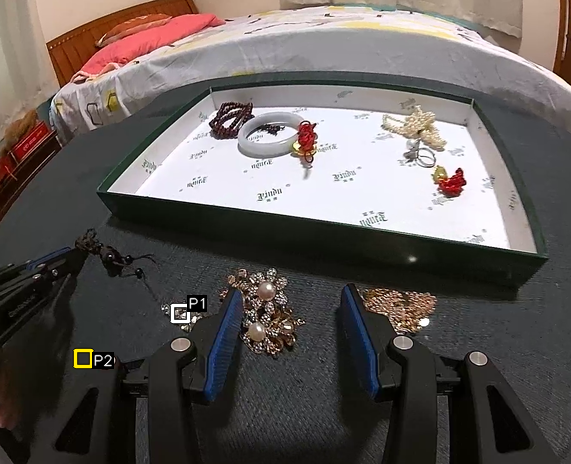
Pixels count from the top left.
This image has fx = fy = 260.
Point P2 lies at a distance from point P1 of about 3.6 in.
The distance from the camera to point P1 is 5.3 in.
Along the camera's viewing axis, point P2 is 4.9 in out.
